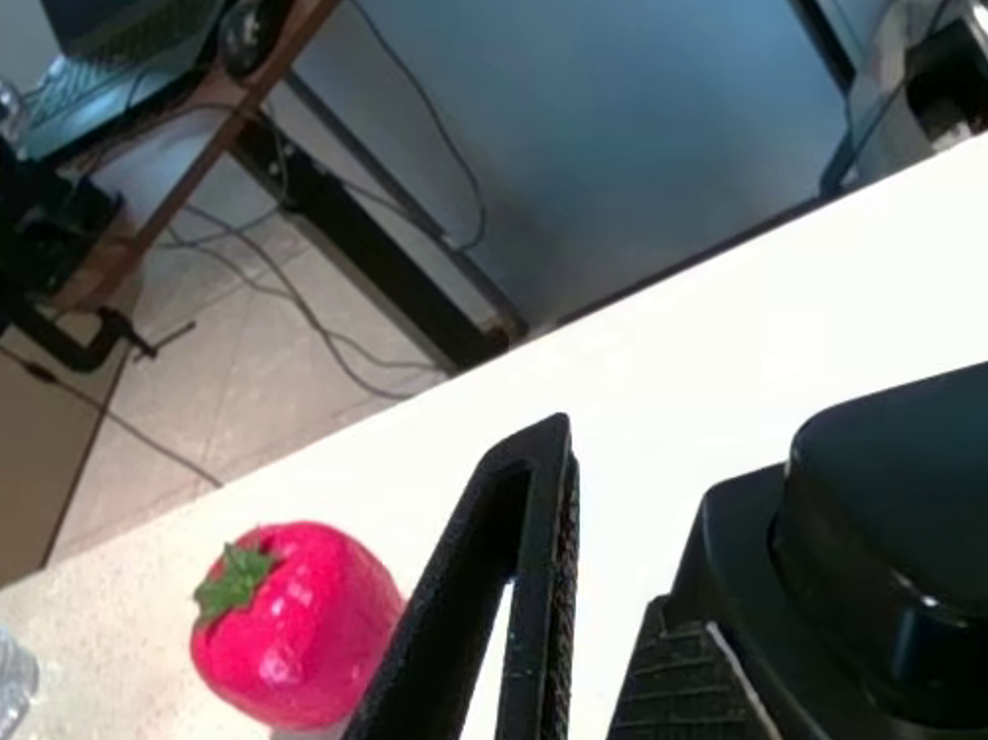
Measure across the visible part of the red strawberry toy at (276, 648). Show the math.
Real span ≈ 7.4 cm
Edge pixels: (239, 711), (345, 533)
Span in pixels = √((345 − 239)² + (711 − 533)²) = 207 px
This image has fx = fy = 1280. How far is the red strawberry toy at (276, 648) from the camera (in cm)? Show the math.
Depth = focal length × real span ÷ span in pixels = 1280 × 7.4 ÷ 207 = 45.8 cm
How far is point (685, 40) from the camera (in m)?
1.70
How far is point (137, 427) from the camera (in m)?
2.70
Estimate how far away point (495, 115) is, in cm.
179.1
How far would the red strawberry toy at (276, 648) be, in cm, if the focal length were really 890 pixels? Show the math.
Depth = focal length × real span ÷ span in pixels = 890 × 7.4 ÷ 207 = 31.8 cm
